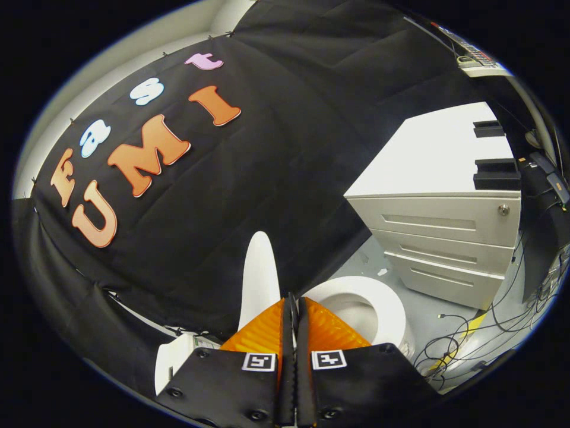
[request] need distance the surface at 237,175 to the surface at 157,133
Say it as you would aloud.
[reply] Fifty-two centimetres
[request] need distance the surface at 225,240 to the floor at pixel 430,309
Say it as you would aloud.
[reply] One hundred one centimetres
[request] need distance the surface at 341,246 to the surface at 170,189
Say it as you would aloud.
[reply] One hundred nine centimetres
